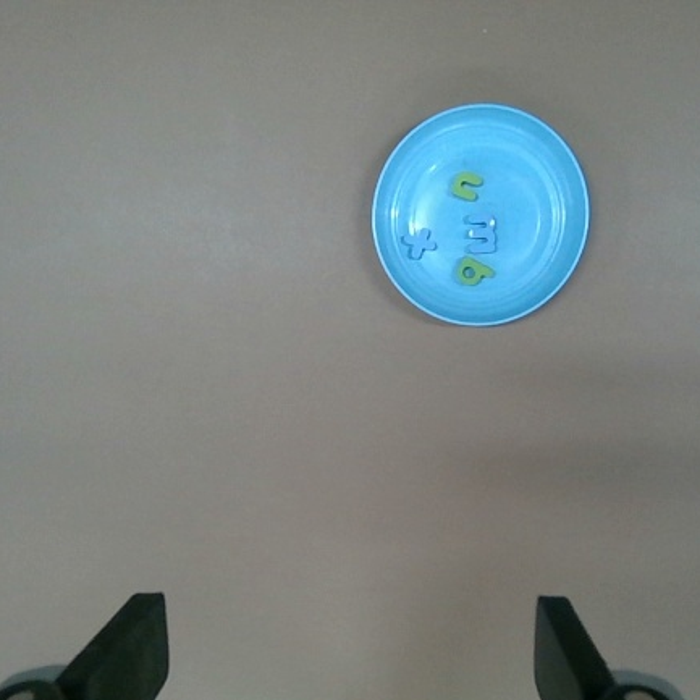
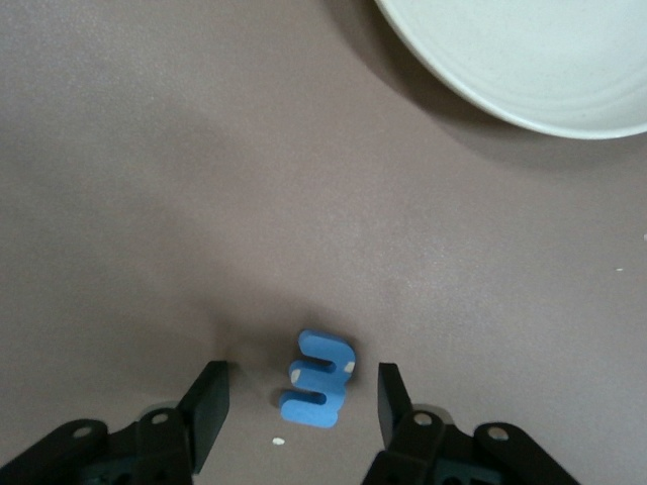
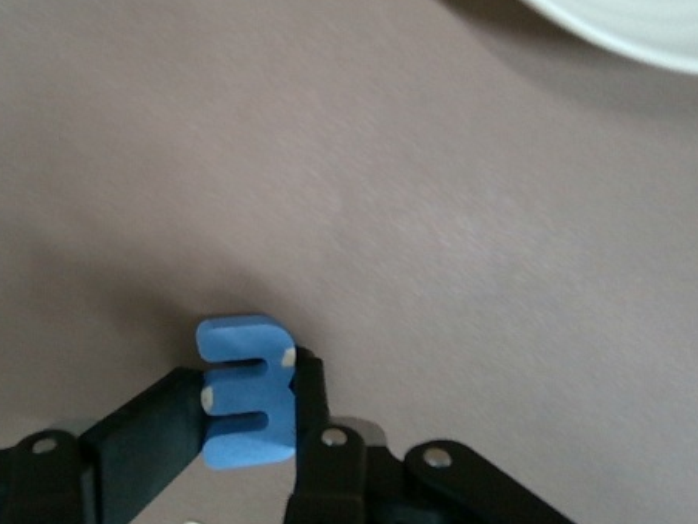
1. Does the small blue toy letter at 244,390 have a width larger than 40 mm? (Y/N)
N
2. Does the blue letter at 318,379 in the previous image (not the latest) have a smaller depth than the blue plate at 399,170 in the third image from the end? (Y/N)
Y
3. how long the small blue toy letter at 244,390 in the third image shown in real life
37 mm
